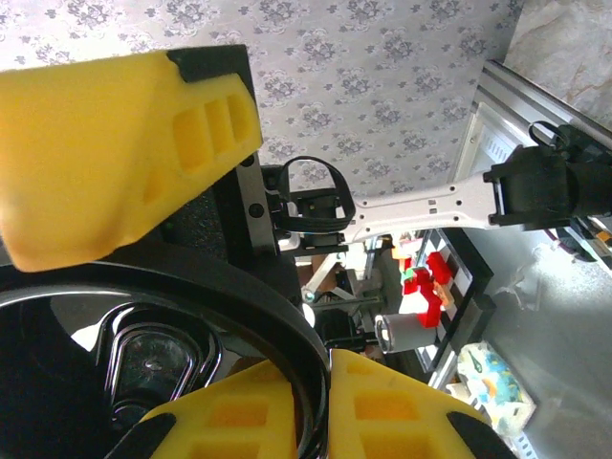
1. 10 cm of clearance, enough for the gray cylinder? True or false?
true
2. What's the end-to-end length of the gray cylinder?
~12.2 cm
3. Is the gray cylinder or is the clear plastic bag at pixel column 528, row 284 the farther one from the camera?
the gray cylinder
